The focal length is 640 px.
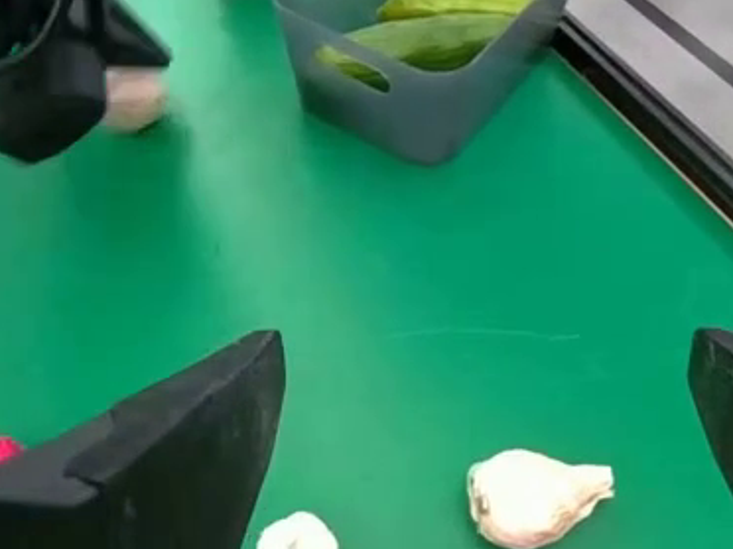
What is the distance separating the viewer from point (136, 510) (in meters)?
0.066

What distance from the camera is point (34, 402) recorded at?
331 mm

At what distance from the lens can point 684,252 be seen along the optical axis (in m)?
0.375

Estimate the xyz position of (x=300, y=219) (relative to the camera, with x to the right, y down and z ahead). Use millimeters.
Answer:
(-39, -34, 394)

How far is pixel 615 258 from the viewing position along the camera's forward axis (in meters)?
0.374

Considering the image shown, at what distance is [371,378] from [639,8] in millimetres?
2064

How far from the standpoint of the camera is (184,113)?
17.65 inches

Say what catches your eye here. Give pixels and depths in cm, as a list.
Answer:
- larger white garlic bulb [538, 498]: 26.5 cm

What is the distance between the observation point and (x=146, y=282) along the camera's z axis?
37.0 centimetres

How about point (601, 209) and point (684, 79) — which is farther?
point (684, 79)

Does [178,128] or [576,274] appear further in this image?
[178,128]

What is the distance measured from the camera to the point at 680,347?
1.116ft

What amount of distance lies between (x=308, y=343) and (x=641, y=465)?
0.179 meters

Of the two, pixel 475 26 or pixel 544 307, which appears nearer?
pixel 544 307

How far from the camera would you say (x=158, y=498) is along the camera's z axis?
0.227 feet

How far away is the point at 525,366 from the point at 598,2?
199.8 centimetres

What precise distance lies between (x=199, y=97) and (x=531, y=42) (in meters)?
0.234

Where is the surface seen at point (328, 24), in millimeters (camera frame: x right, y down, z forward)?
(-27, -183, 469)
